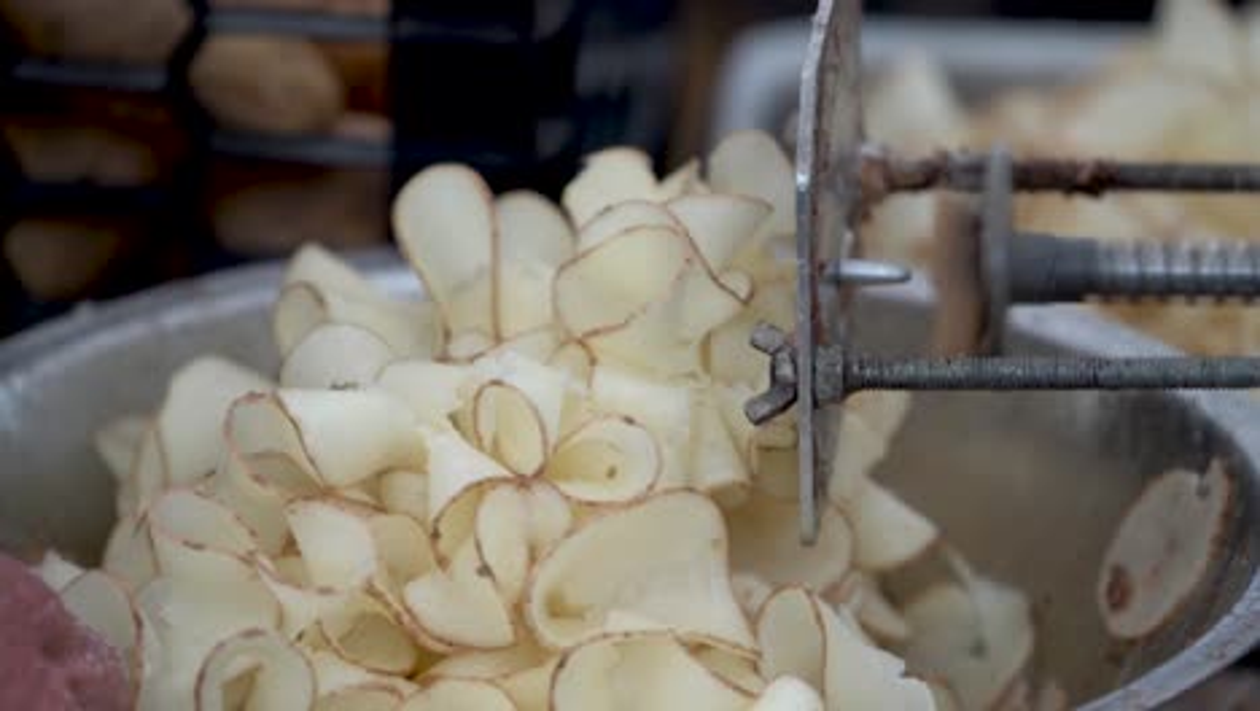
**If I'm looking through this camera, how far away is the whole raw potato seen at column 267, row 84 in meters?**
Approx. 1.58 metres.

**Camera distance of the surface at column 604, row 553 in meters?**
Approx. 1.19 metres.

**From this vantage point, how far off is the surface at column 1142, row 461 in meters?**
Approx. 1.35 metres.

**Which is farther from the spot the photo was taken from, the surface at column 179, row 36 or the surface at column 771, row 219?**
The surface at column 179, row 36.

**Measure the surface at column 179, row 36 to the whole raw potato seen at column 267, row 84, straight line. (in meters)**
Approx. 0.05 metres.

